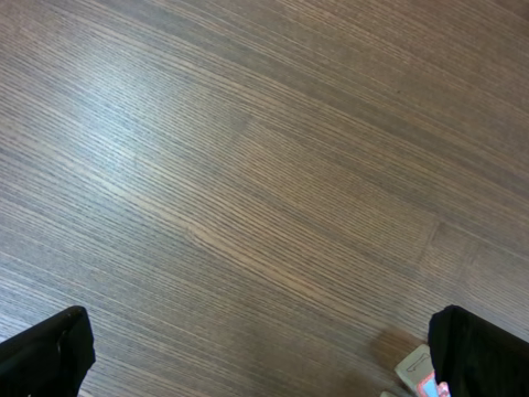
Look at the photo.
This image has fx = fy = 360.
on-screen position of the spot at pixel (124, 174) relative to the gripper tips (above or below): above
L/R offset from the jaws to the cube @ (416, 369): 10 centimeters right
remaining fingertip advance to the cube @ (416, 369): 10 centimeters
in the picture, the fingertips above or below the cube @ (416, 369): above
